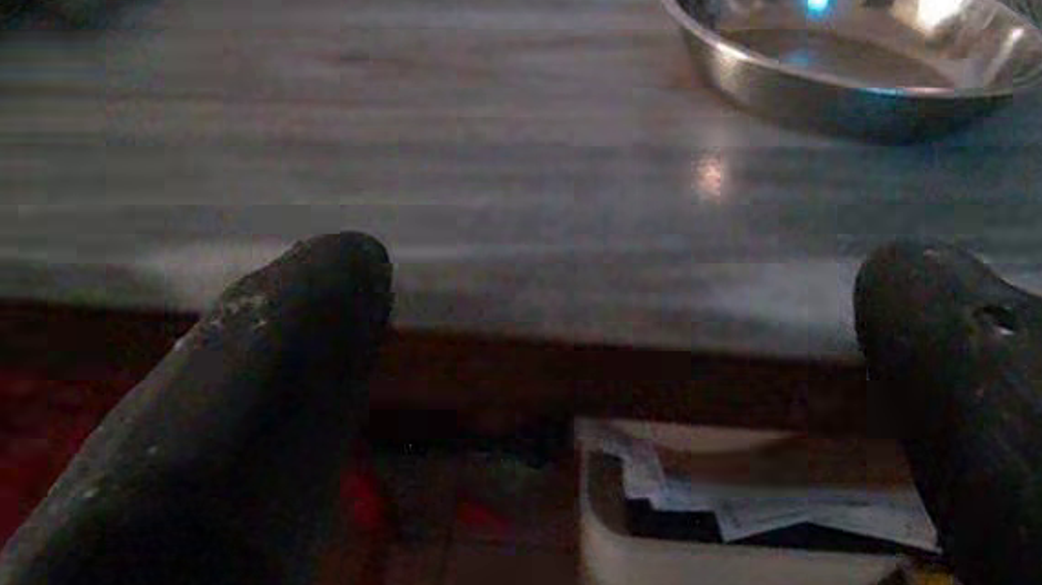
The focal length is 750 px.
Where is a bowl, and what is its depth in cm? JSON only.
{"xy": [860, 42], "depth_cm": 29.4}
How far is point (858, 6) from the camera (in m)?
0.304
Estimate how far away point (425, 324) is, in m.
0.167
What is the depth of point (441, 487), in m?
0.893
